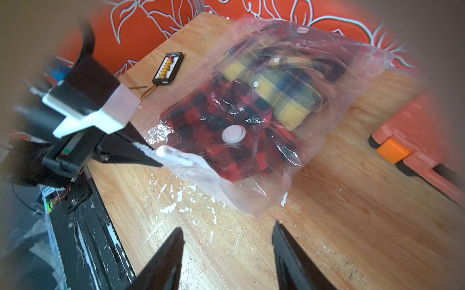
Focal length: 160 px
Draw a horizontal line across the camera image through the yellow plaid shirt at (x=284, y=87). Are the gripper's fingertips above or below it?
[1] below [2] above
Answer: [1]
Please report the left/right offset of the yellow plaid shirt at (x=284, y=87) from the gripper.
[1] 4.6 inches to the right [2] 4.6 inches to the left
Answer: [1]
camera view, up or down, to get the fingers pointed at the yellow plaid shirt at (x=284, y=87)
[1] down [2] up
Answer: [2]
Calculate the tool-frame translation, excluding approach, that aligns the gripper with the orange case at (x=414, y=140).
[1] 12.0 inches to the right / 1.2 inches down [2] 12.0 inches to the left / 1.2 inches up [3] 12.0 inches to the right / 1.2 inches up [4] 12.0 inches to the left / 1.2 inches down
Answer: [1]
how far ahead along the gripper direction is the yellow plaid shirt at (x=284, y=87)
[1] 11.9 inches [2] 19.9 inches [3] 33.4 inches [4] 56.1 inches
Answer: [1]
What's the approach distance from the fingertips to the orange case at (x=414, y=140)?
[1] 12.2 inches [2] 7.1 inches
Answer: [2]
